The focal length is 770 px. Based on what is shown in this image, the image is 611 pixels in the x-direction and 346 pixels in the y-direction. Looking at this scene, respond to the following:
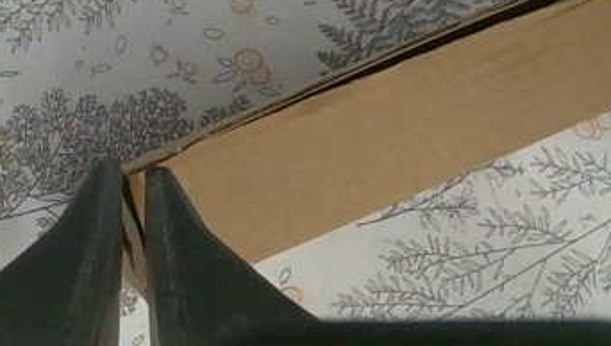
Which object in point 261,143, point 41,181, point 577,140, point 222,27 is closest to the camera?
point 261,143

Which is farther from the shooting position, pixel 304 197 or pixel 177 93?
pixel 177 93

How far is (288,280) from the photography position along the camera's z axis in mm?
314

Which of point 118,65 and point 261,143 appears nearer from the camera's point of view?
point 261,143

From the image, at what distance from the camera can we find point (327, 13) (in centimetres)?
32.6

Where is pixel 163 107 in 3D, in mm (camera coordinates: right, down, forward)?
(-57, -26, 302)

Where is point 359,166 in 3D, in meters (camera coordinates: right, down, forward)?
(0.012, -0.002, 0.182)

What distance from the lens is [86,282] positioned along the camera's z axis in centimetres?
9.1

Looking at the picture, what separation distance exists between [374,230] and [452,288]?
4.0 centimetres

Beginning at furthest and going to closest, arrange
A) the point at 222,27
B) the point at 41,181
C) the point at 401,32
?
the point at 401,32 > the point at 222,27 > the point at 41,181

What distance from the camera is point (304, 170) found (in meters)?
0.177

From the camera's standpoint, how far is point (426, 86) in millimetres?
186

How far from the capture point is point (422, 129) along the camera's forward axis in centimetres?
18.7

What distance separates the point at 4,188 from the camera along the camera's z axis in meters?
0.281

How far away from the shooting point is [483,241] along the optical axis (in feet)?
1.117

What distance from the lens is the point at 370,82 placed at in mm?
181

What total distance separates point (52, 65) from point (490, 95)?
0.173 meters

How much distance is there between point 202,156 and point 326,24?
0.171 meters

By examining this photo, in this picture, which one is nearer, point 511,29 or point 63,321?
point 63,321

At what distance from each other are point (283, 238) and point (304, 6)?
168 mm

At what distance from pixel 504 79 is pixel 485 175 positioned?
154 mm

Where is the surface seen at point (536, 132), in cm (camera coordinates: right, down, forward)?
(5.4, -1.0, 20.0)
